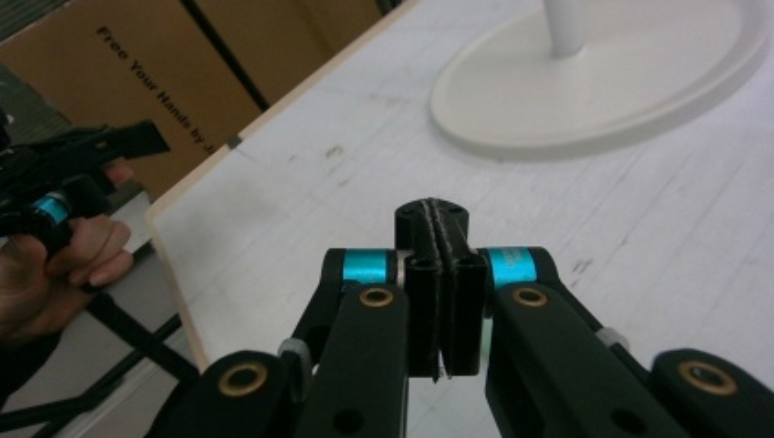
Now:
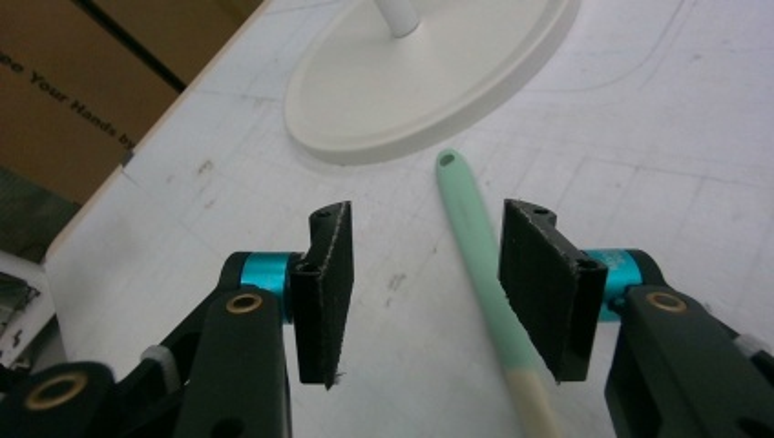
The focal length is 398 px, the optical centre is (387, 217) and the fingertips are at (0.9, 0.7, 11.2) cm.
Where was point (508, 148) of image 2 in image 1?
[702, 162]
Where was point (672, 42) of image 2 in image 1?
out of view
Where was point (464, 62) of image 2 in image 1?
[642, 84]
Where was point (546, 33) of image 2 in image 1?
[739, 66]
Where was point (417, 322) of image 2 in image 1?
[612, 302]
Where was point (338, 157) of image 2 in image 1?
[496, 152]
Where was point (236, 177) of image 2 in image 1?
[372, 163]
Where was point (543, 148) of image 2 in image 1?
[745, 164]
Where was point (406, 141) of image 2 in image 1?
[574, 146]
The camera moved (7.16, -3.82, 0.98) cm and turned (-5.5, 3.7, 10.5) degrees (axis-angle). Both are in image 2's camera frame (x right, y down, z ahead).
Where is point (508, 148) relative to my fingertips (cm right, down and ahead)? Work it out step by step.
Same point in image 1: (702, 162)
Lens distortion: small
With the camera's turn undone = (702, 162) rotated by (5.5, -3.7, -10.5) degrees = (651, 73)
Shift in x = 651 − 508 = 143 px
Pixels from centre = 651 − 387 = 264 px
Depth = (focal length × move right − pixels from centre × move ahead) ÷ shift = (398 × 7.16 − 264 × 0.98) ÷ 143 = (2849.68 − 258.72) ÷ 143 = 2590.96 ÷ 143 = 18.1 cm
Right of the camera = (x − centre x) × depth ÷ focal length = (508 − 387) × 18.1 ÷ 398 = 5.5 cm
Down from the camera = (y − centre y) × depth ÷ focal length = (148 − 217) × 18.1 ÷ 398 = -3.1 cm
Offset = (right, down, depth) − fingertips = (5.5, -3.1, 18.1) − (0.9, 0.7, 11.2) = (4.6, -3.8, 6.9) cm
If I closed now, would that point be between the fingertips? no
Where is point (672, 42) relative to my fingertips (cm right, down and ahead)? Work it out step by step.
Same point in image 1: out of view, so can't triangulate
Estimated depth ≈ 16.4 cm
Right of the camera ≈ 11.9 cm
Down from the camera ≈ -7.3 cm
Offset = (right, down, depth) − fingertips = (11.9, -7.3, 16.4) − (0.9, 0.7, 11.2) = (11.0, -8.0, 5.2) cm
If I closed now, would that point be between the fingertips? no
